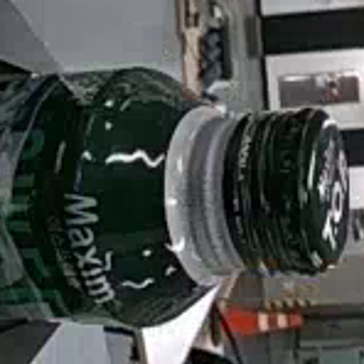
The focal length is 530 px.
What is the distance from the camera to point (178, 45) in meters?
4.569

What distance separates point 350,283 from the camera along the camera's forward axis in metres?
8.238

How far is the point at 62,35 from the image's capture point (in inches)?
114.76

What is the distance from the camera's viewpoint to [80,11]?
122.04 inches

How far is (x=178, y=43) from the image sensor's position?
457.3cm

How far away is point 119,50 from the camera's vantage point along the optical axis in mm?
3547

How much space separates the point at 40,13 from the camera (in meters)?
2.749

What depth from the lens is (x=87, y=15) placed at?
3.173m
